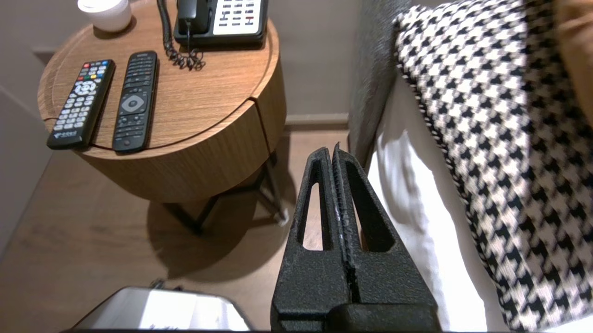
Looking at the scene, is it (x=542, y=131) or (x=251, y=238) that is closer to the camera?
(x=542, y=131)

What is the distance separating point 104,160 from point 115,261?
0.627 m

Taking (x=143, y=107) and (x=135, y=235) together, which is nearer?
(x=143, y=107)

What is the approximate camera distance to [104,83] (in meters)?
0.486

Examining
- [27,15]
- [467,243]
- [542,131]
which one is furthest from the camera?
[27,15]

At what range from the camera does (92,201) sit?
1.016 meters

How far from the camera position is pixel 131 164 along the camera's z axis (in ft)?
1.377

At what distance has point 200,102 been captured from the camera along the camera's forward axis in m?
0.465

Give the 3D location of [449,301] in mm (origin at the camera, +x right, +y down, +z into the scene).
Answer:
(176, 156, 342)

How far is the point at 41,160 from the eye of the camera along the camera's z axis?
3.496 feet

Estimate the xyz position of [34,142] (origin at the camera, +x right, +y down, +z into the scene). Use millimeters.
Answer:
(-925, -88, 1036)

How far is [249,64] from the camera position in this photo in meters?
0.507

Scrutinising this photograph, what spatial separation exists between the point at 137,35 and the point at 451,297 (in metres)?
0.677

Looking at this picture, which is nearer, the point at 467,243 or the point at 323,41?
the point at 467,243

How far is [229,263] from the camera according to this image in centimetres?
87.6

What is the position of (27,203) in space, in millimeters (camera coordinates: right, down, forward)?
(-929, 126, 1016)

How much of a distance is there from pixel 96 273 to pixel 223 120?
29.89 inches

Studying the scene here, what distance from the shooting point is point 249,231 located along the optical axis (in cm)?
92.8

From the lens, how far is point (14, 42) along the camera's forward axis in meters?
0.756

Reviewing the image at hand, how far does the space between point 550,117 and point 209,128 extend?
39.6cm

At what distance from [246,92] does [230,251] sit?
0.582 metres

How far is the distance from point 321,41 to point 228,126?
1.381 ft

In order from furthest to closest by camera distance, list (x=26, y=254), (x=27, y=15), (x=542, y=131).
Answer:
(x=26, y=254) → (x=27, y=15) → (x=542, y=131)
